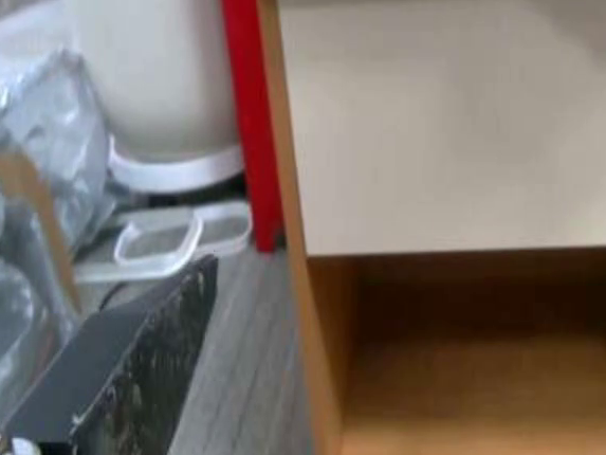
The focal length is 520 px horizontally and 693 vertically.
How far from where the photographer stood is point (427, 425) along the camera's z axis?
0.523 meters

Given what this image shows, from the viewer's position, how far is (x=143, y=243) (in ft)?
3.372

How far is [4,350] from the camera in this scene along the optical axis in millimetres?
645

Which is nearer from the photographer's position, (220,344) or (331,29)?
(331,29)

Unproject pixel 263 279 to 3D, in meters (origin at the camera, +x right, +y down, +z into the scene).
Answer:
(-0.064, 0.068, 0.907)

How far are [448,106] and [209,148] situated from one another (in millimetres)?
800

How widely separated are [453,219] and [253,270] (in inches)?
24.22

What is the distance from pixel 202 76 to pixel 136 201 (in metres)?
0.247

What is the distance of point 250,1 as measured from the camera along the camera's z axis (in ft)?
2.690

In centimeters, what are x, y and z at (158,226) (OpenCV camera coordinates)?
(-27.8, 0.0, 106.6)

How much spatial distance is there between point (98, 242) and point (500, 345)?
2.566ft

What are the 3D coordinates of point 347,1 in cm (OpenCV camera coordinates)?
(2.7, -10.1, 31.1)

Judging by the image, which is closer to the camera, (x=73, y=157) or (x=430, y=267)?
(x=430, y=267)

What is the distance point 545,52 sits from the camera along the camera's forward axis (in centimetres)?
29.7

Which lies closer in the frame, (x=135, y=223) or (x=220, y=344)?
(x=220, y=344)

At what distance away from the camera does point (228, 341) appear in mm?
805

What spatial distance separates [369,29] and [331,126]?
0.054m

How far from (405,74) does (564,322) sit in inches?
16.29

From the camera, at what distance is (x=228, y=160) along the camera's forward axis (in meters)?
1.090

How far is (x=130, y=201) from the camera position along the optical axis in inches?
43.60

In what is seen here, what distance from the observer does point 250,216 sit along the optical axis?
1051 mm

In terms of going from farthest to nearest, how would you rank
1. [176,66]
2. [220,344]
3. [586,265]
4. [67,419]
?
[176,66], [220,344], [586,265], [67,419]

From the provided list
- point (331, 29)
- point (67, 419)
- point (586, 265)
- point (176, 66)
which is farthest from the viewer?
point (176, 66)
